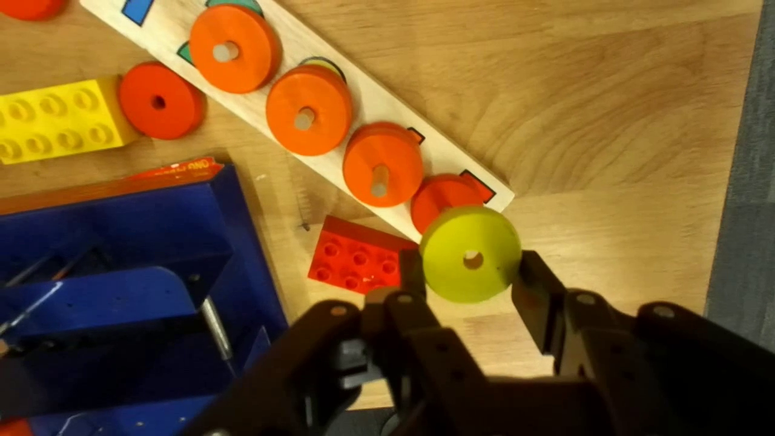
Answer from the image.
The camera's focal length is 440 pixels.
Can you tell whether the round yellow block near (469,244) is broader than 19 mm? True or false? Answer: true
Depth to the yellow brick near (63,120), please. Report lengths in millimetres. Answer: Along the camera's viewing axis, the yellow brick near (63,120) is 211 mm out.
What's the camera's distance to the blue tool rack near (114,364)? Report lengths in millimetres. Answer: The camera sees the blue tool rack near (114,364) at a depth of 237 mm.
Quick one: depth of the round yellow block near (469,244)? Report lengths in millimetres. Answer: The depth of the round yellow block near (469,244) is 156 mm.
